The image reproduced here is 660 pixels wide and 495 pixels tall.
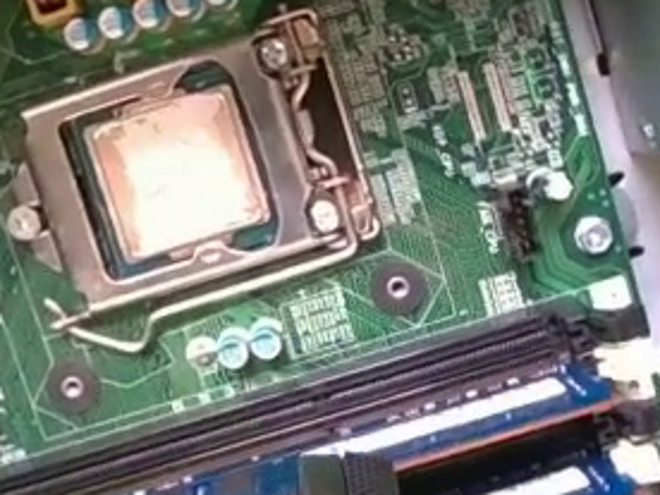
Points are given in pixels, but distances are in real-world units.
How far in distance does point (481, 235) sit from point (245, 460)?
70 millimetres

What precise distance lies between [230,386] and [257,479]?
0.025 meters

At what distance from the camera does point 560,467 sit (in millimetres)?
198

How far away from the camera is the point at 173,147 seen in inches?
7.71

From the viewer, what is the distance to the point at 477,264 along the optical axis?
208 mm

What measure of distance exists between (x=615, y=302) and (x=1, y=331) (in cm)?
13.5

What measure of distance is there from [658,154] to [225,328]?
3.88 inches

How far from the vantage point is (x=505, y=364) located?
20.4 centimetres

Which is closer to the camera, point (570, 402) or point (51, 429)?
point (570, 402)

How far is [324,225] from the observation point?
0.204 m

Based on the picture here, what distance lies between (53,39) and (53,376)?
0.073 meters

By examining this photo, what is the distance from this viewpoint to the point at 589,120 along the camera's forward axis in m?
0.205

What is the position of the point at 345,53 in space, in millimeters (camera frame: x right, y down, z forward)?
(3, -41, 201)

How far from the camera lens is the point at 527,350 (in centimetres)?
20.4

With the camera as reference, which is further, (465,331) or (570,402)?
(465,331)

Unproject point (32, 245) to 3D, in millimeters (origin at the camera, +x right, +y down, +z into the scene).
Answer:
(-64, 0, 200)

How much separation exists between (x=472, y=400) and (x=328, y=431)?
3.1cm

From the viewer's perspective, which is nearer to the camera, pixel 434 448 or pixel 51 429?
pixel 434 448

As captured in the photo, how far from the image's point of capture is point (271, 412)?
8.07 inches

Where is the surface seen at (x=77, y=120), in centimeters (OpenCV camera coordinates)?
(-5.3, -2.7, 19.5)

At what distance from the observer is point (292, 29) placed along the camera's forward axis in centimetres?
19.5
